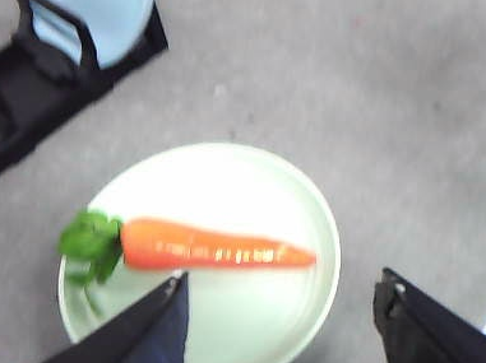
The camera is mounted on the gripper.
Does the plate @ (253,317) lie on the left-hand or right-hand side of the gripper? left
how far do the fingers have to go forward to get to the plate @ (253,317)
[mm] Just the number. 234
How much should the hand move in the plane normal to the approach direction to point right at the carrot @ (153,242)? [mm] left by 96, down by 126
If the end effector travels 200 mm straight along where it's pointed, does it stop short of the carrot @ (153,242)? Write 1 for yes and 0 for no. 1
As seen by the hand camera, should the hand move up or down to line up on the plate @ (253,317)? down
